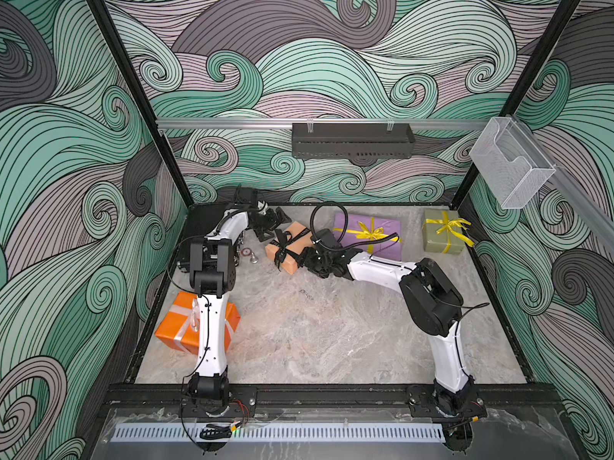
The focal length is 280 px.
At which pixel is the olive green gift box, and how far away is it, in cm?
(443, 230), 105.4 cm
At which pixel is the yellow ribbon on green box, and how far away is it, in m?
(450, 226), 1.062 m
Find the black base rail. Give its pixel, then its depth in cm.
(121, 401), 75.9 cm
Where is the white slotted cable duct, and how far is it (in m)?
(157, 432), 0.710 m
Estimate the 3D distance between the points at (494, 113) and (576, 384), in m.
0.837
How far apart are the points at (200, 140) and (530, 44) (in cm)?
109.1
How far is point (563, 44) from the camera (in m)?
0.757
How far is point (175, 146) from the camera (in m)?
1.058
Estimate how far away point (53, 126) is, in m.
0.610
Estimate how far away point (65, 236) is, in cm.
64.3
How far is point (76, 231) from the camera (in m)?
0.676
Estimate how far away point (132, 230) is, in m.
0.887
